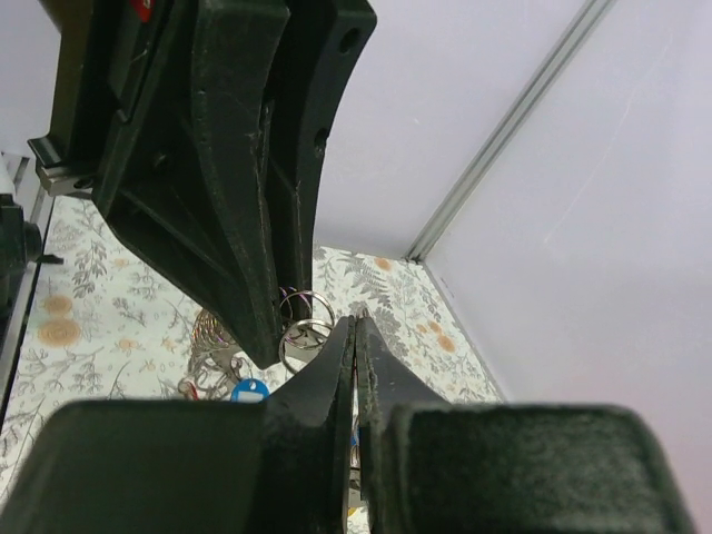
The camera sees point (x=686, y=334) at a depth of 58 cm.
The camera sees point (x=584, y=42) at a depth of 77 cm.
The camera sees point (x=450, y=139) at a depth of 86 cm.
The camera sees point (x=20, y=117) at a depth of 60 cm.
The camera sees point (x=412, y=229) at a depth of 101 cm.
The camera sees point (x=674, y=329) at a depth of 60 cm.
